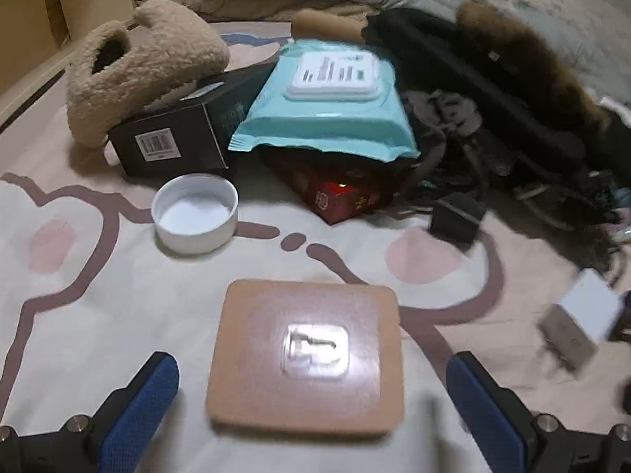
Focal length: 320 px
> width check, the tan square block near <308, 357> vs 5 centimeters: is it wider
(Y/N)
Y.
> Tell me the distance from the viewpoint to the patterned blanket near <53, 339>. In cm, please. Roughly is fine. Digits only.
13
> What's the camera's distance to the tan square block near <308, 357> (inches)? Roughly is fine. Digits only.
5
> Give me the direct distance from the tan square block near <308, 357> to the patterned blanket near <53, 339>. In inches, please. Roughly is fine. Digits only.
5
